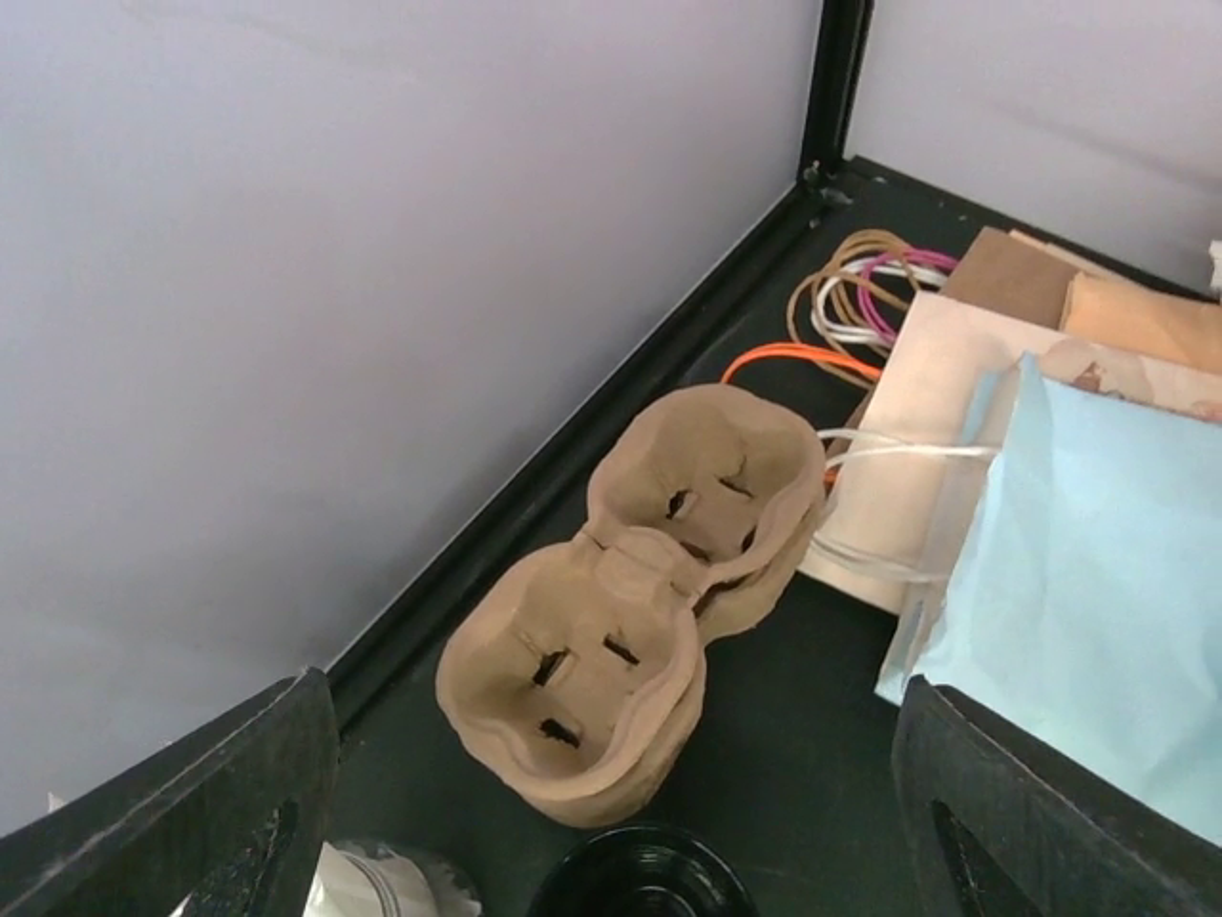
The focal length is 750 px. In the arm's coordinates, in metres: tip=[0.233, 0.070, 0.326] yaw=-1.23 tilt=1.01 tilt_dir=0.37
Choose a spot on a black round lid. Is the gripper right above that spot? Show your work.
Black round lid: at (634, 870)
Going straight down, the gripper lands at: (645, 863)
Offset right in the image ~ -0.005 m
Offset up in the image ~ -0.001 m
Image right, in the arm's axes = (cos(yaw), sin(yaw)) = (cos(-1.23), sin(-1.23)) = (0.334, -0.942)
Image up, in the arm's axes = (-sin(yaw), cos(yaw)) = (0.942, 0.334)
Move = offset right * image right + offset up * image up = -0.005 * (0.334, -0.942) + (-0.001) * (0.942, 0.334) = (-0.003, 0.004) m
New position = tip + move = (0.233, 0.070) + (-0.003, 0.004) = (0.230, 0.074) m
Length of the move = sqrt((-0.003)**2 + 0.004**2) = 0.005 m
Lined up (within 0.02 m)? 0.005 < 0.02, so yes
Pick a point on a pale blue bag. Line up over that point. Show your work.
Pale blue bag: at (1079, 625)
Going straight down, the gripper lands at: (645, 863)
Offset right in the image ~ 0.217 m
Offset up in the image ~ 0.110 m
Image right, in the arm's axes = (cos(yaw), sin(yaw)) = (cos(-1.23), sin(-1.23)) = (0.334, -0.942)
Image up, in the arm's axes = (-sin(yaw), cos(yaw)) = (0.942, 0.334)
Move = offset right * image right + offset up * image up = 0.217 * (0.334, -0.942) + 0.110 * (0.942, 0.334) = (0.176, -0.168) m
New position = tip + move = (0.233, 0.070) + (0.176, -0.168) = (0.409, -0.098) m
Length of the move = sqrt(0.176**2 + (-0.168)**2) = 0.243 m
Lined up before the move (within 0.02 m)? 0.243 >= 0.02, so no
